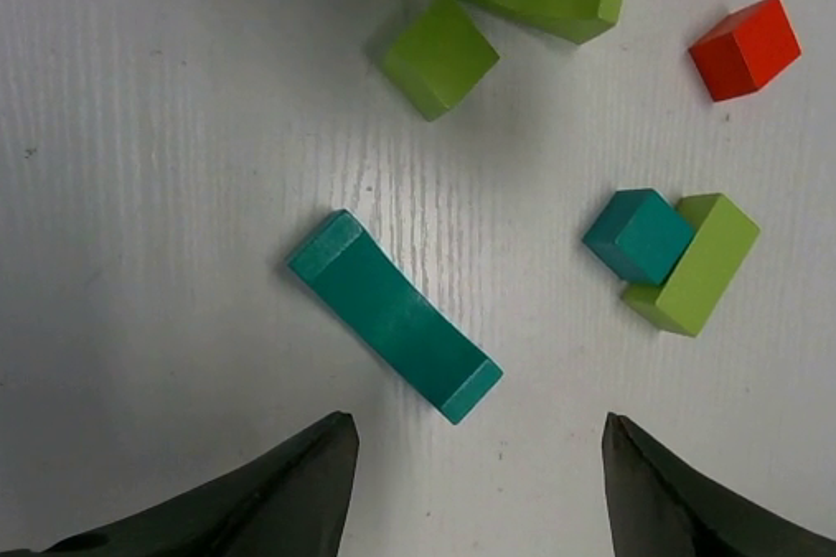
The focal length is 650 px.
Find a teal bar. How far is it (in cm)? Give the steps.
Pixel: (394, 317)
Edges: (312, 233), (479, 400)
Span in pixels = √((479 - 312)² + (400 - 233)²) = 236 px
Physical span ≈ 7.6 cm
Depth = focal length · physical span / span in pixels = 650 · 7.6 / 236 = 20.9 cm
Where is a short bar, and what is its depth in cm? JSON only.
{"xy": [698, 264], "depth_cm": 24.1}
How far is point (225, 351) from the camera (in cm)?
20.9
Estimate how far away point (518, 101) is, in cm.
23.0
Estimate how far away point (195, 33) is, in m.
0.19
